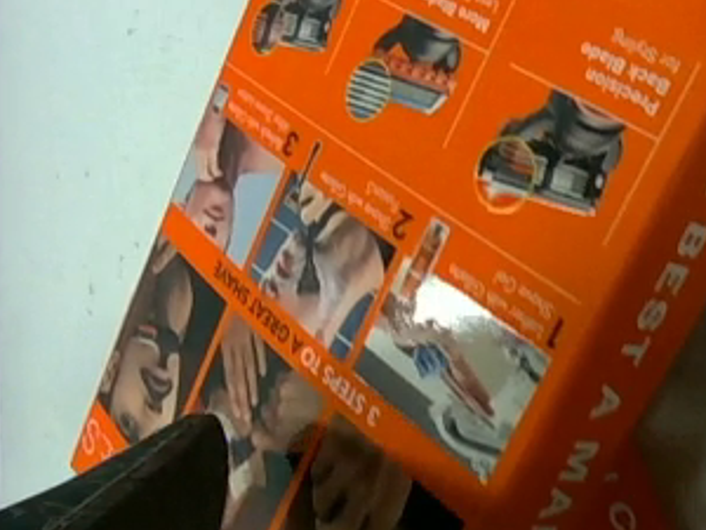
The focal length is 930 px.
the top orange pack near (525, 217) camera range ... 5.0 inches
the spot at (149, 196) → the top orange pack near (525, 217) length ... 10.2 inches
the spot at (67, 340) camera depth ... 18.1 inches
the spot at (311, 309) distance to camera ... 6.1 inches
